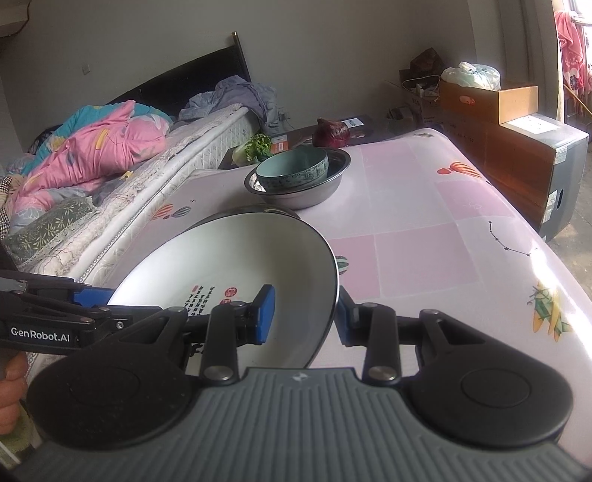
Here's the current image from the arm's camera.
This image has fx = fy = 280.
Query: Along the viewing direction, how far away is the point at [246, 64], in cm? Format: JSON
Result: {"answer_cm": 162.1}
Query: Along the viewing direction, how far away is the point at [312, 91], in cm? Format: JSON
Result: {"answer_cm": 171.1}
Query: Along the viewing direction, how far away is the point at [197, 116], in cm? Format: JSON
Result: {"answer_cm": 134.1}
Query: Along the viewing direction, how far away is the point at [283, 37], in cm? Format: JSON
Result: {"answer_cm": 149.1}
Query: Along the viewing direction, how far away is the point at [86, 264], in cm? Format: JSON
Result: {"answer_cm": 46.2}
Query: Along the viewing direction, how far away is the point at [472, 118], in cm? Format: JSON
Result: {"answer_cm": 78.4}
